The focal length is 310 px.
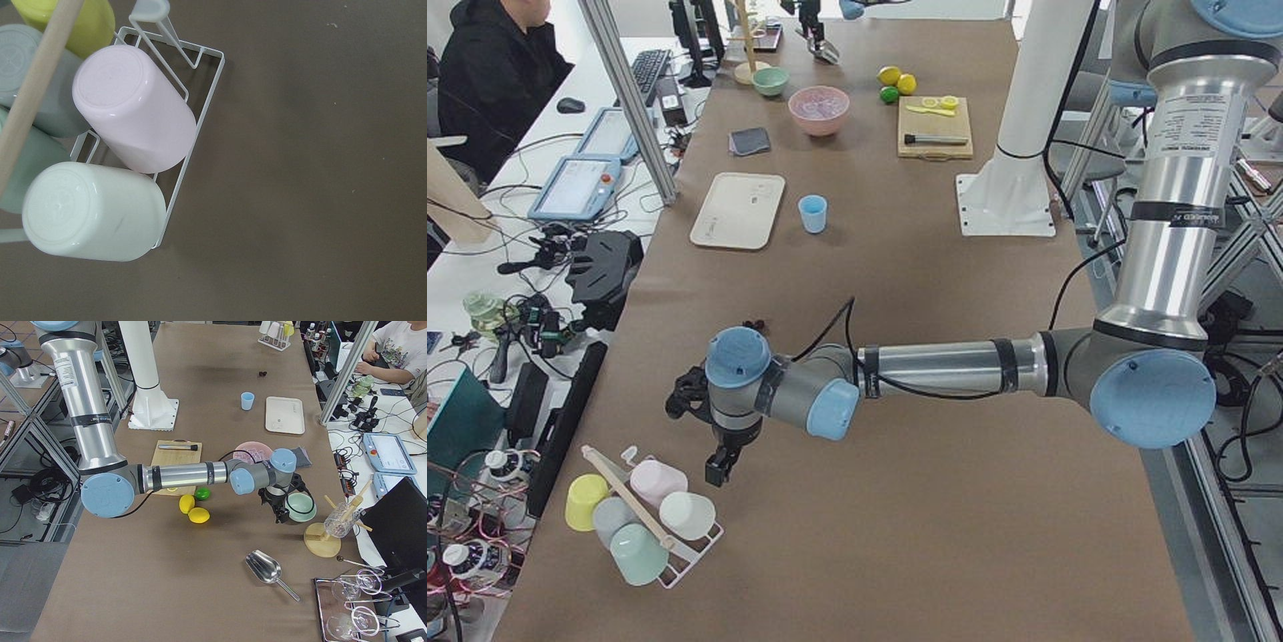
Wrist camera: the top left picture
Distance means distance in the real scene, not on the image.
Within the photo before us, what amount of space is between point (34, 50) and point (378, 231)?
337 mm

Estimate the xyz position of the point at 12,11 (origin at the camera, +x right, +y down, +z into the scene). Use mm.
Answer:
(-265, -198, 404)

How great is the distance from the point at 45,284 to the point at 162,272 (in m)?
0.14

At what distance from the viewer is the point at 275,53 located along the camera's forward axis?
352 mm

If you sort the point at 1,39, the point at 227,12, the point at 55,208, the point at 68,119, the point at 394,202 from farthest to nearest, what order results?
the point at 227,12
the point at 394,202
the point at 68,119
the point at 1,39
the point at 55,208

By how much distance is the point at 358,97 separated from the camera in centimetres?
33.3

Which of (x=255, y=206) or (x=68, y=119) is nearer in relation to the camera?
(x=68, y=119)

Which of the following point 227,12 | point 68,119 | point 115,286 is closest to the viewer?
point 68,119

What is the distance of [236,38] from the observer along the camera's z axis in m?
0.36

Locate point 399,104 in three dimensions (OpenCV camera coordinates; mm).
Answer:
(196, -61, 327)

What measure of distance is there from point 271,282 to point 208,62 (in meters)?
0.25

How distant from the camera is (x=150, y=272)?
1.088ft

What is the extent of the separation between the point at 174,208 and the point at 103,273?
4.10 inches

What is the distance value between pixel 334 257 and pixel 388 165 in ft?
0.36

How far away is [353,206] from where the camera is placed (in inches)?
12.47

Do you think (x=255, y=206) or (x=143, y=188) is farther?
(x=255, y=206)

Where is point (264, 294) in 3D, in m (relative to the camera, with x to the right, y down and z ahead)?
(0.051, 0.134, 0.314)

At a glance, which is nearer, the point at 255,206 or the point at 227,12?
the point at 255,206

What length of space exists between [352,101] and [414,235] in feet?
0.48

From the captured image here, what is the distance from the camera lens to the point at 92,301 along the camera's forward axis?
0.33 m

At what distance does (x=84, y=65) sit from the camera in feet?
0.67

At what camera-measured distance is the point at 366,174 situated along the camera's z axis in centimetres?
32.0

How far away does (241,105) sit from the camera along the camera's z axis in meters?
0.35
